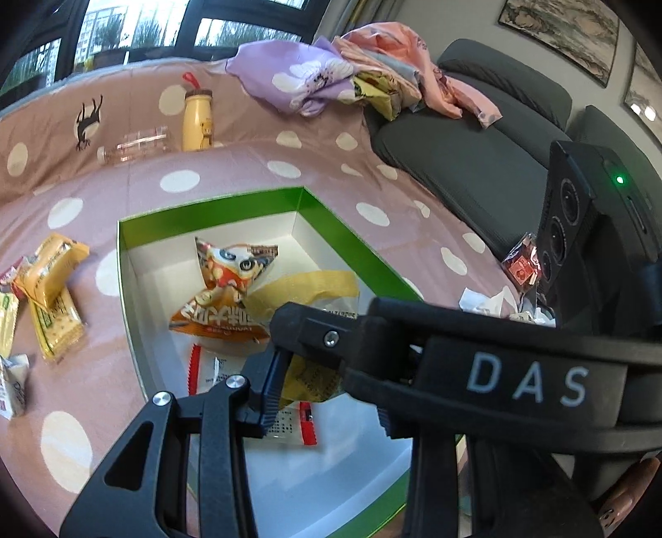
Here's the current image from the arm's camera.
**Please determine how far apart the dark sofa at 476,145 and the yellow bottle at 199,120 are. Answer in cm. A rough figure will do.**
About 74 centimetres.

**Which of the orange snack bag at 224,298 or the crumpled yellow snack packet at 306,290 is the shorter distance from the camera?**
The crumpled yellow snack packet.

**Distance between the crumpled yellow snack packet at 306,290 and pixel 296,81 please
Answer in cm. A rough figure will do.**
About 56 centimetres.

**So how far away from us is pixel 472,160 in this picture, in cm? A rough figure will do.**
About 61 centimetres.

**If I'm looking through this camera, how far away is the yellow bottle at 199,120, in cm? A rough figure will do.**
About 41 centimetres.

**Would the dark sofa at 476,145 be more than 30 centimetres from the camera in this shot? Return a boolean.**
True

